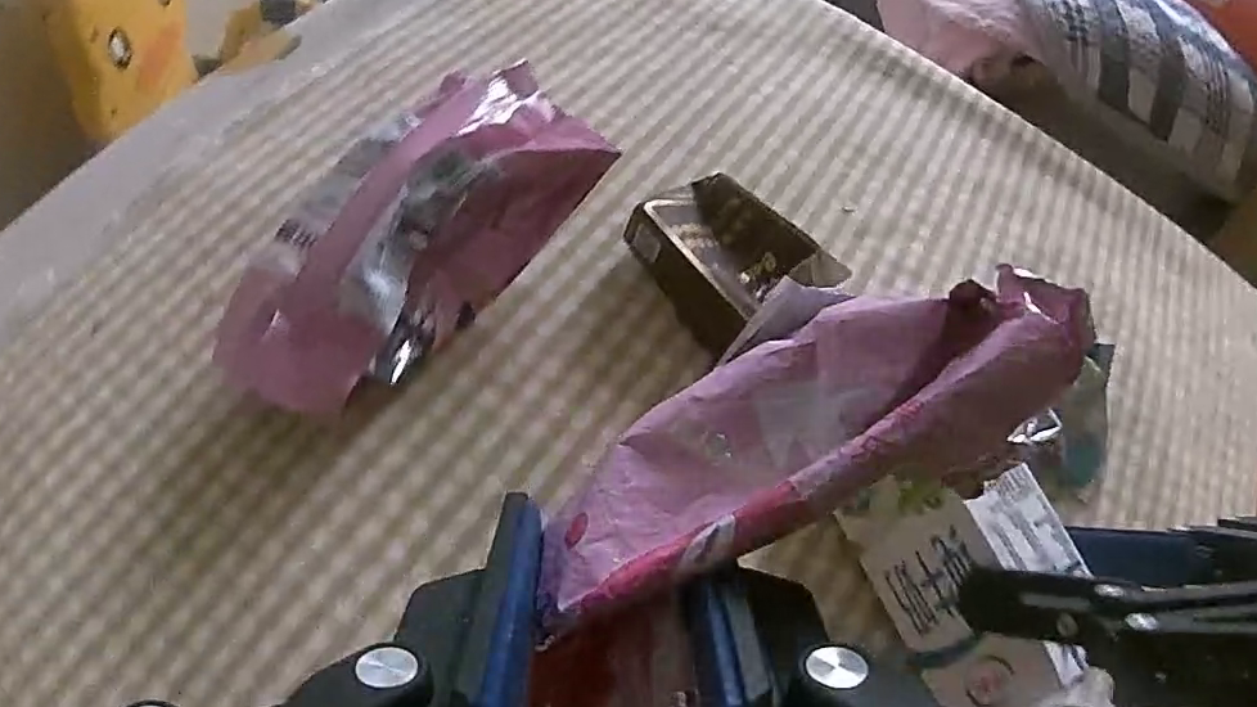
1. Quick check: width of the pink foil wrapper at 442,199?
0.070 meters
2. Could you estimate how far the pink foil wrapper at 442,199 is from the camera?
0.258 meters
